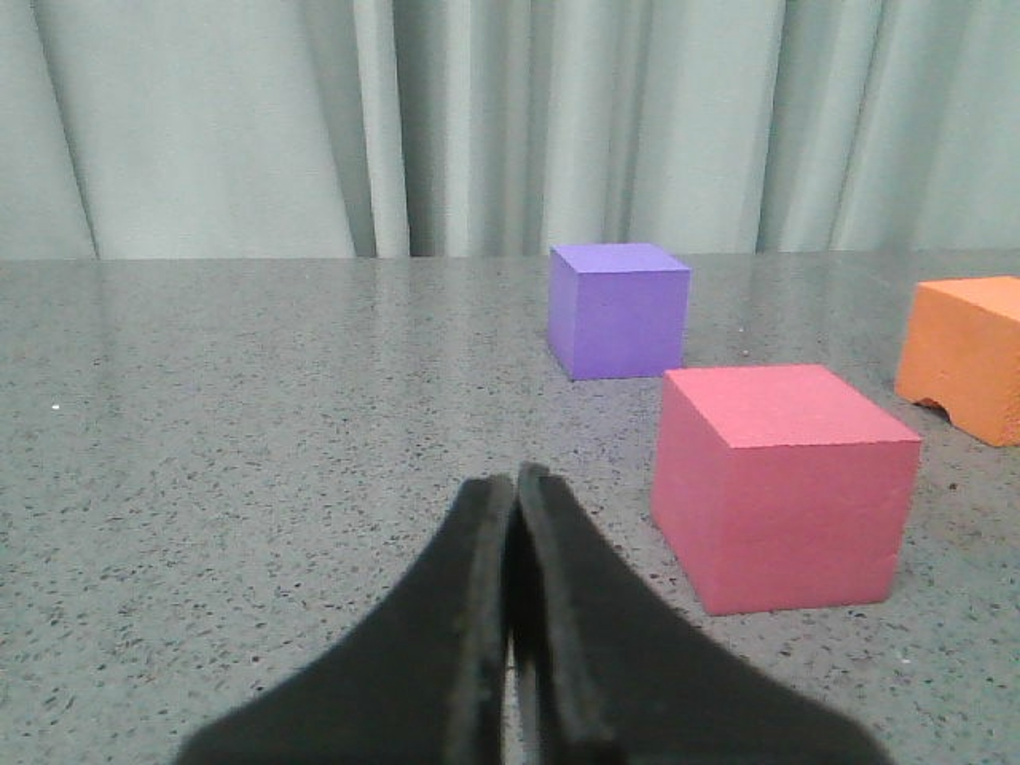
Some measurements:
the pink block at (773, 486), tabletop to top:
0.059 meters
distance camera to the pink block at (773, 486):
0.229 meters
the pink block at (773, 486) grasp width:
0.085 meters
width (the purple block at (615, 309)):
0.078 meters
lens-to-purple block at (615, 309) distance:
0.402 meters
